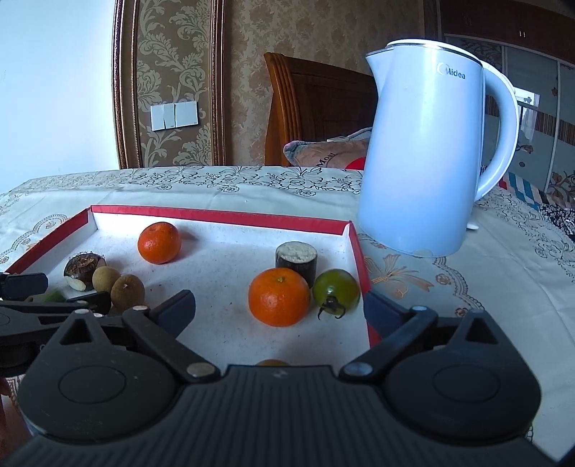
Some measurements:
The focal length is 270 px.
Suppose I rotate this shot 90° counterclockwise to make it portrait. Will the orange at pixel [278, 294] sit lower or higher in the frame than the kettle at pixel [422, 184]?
Lower.
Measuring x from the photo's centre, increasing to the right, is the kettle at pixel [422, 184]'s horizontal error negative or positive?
Positive.
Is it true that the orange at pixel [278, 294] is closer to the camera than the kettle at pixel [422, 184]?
Yes.
